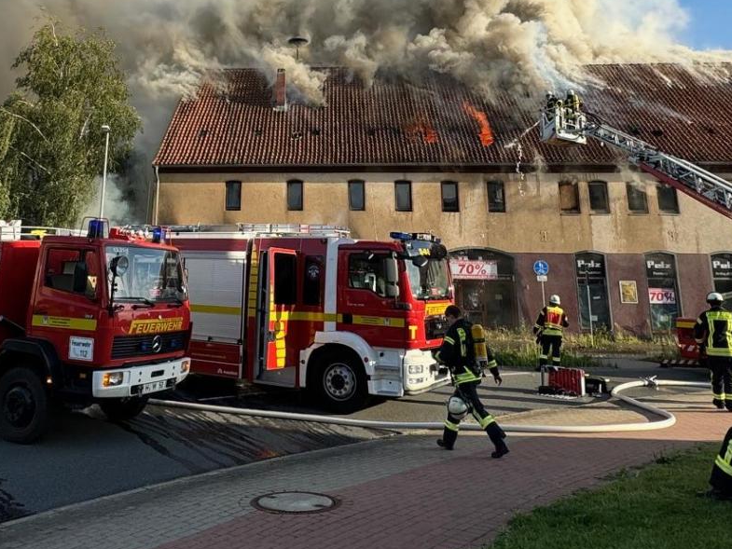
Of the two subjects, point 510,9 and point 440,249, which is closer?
point 440,249

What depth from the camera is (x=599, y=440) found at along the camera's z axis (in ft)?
33.7

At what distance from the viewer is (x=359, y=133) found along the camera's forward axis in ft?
97.7

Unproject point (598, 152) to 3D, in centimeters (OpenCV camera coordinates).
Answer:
(804, -452, 2813)

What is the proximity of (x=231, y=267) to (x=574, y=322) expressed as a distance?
59.3 ft

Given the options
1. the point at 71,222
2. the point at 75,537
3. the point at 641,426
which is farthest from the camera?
the point at 71,222

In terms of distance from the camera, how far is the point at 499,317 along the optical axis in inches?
1112

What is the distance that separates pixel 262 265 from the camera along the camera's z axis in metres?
12.1

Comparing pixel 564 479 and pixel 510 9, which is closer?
pixel 564 479

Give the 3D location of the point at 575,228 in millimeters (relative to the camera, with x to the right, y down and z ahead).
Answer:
(7176, -1863, 28384)

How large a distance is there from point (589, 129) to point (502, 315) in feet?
27.4

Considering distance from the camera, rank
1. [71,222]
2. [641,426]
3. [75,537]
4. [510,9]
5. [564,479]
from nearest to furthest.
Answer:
[75,537] < [564,479] < [641,426] < [71,222] < [510,9]

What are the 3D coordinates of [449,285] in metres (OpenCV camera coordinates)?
(1.27, 0.06, 12.91)

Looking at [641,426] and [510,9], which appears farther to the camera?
[510,9]

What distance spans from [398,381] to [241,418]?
233 centimetres

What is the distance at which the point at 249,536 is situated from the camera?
609 centimetres

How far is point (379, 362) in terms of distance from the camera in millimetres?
12039

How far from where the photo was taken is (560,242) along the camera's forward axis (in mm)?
28276

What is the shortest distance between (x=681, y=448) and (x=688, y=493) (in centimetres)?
260

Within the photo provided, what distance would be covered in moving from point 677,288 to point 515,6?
537 inches

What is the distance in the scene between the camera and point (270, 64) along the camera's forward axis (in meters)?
33.4

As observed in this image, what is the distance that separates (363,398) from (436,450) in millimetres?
2908

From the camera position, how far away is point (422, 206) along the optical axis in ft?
93.1
